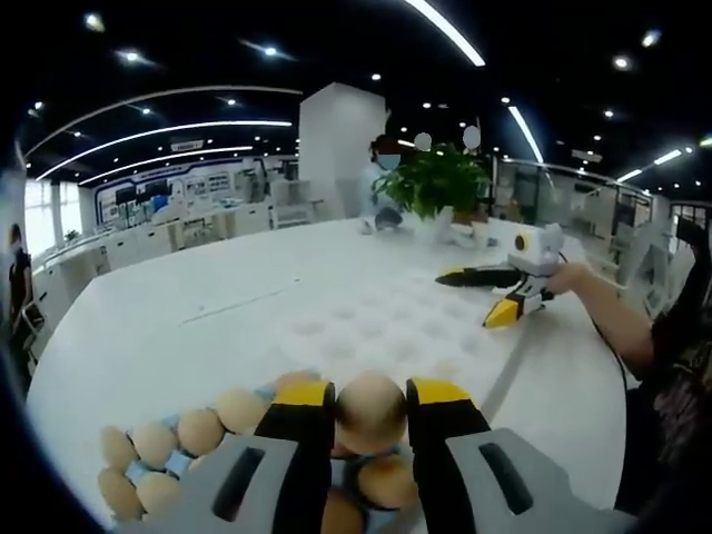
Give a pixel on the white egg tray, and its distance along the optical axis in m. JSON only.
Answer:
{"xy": [384, 323], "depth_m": 0.278}

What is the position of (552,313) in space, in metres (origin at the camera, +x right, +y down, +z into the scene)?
(0.342, 0.076, 0.325)

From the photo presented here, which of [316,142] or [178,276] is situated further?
[316,142]

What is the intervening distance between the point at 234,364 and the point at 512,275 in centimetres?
41.4

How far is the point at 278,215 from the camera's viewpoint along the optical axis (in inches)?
101.39

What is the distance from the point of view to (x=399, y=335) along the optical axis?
25.5 centimetres

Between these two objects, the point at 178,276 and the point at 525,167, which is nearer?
the point at 178,276

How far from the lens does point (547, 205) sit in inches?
161.29

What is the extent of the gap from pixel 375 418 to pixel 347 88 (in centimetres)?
390.2

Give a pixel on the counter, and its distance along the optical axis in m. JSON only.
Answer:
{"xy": [167, 323], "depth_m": 0.289}

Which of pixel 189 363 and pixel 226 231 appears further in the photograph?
pixel 226 231

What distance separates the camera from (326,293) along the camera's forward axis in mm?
420

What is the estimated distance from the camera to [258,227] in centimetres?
244.7

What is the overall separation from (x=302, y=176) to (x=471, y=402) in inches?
159.34

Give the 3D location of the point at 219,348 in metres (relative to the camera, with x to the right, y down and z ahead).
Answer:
(-0.191, 0.101, 0.255)

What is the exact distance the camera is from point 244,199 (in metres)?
2.968

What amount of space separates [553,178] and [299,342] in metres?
6.058

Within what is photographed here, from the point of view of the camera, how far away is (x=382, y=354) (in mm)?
224

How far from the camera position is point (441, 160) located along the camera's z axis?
66.0cm
